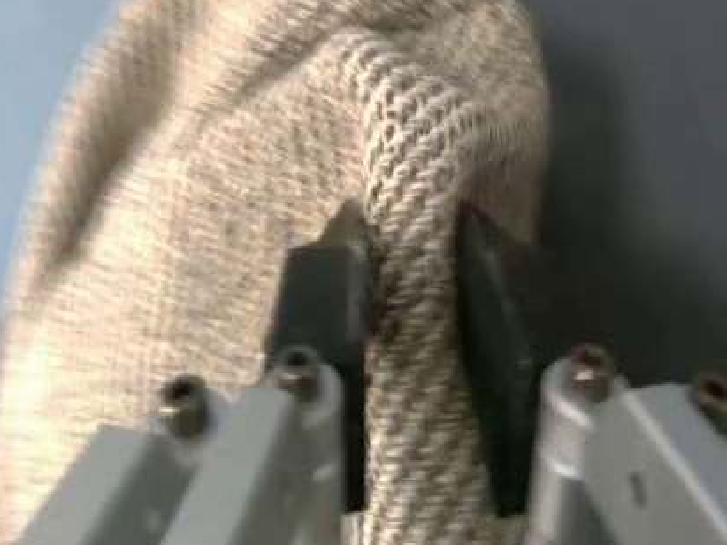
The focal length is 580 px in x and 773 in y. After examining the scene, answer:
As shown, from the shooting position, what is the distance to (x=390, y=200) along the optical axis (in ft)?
0.462

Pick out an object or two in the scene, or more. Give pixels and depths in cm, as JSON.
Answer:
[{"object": "knit", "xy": [404, 262], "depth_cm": 13.8}]

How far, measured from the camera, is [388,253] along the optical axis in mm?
139

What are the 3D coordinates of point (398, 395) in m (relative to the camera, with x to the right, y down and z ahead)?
(0.008, 0.021, 0.130)

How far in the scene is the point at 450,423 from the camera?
13.0 cm

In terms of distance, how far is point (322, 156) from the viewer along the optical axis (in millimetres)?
161

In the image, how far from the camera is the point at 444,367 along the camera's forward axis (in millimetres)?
132

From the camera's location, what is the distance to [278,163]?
0.164 metres

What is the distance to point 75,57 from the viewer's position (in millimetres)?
497

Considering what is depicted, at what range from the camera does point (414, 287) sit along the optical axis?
136 mm
